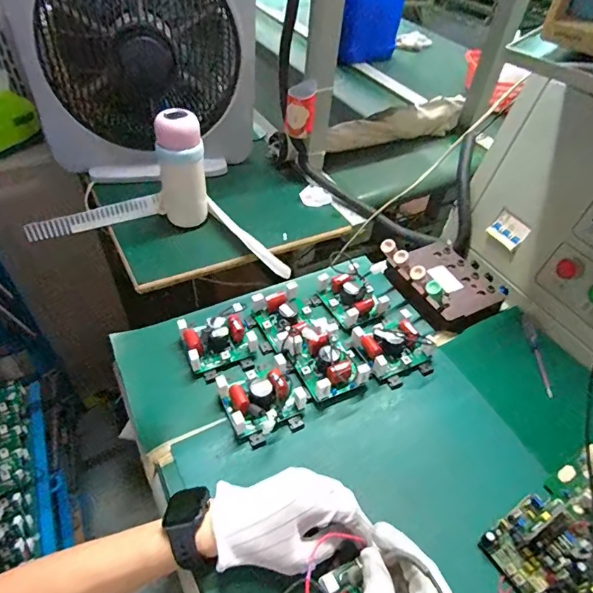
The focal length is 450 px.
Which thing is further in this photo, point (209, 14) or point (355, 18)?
point (355, 18)

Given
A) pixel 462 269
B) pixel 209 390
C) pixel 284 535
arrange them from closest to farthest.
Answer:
pixel 284 535, pixel 209 390, pixel 462 269

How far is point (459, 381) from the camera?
564 millimetres

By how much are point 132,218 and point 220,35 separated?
346mm

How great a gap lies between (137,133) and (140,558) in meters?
0.74

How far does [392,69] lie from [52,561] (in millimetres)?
1527

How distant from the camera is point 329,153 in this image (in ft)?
3.13

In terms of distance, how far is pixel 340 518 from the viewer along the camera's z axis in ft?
1.25

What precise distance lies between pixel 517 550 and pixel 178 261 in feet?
1.92

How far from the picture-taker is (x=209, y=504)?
1.328ft

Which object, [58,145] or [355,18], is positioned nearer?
[58,145]

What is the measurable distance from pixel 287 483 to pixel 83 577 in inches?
7.53

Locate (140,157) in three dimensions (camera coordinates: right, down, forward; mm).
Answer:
(-303, -269, 877)

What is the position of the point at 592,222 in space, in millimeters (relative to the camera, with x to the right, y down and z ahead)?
(365, -91, 564)

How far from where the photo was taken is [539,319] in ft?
2.07

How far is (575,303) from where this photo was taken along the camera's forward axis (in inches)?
22.98

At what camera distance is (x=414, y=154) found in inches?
40.26

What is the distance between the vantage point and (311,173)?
2.971ft

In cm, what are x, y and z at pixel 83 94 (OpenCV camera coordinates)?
(-37.7, -35.7, 80.1)

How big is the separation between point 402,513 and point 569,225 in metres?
0.42

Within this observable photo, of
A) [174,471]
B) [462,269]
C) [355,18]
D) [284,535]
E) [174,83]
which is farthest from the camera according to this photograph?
[355,18]

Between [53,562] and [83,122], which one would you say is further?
[83,122]

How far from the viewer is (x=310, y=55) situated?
0.79 metres
